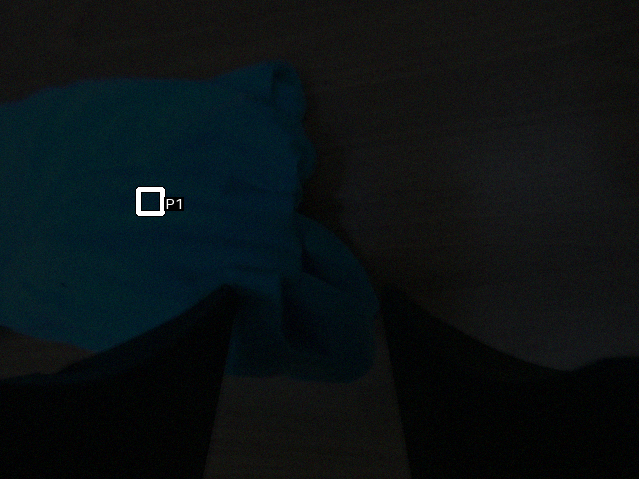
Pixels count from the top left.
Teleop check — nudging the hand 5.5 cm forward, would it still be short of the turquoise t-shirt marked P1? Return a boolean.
False

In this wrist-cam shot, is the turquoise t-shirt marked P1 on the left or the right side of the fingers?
left

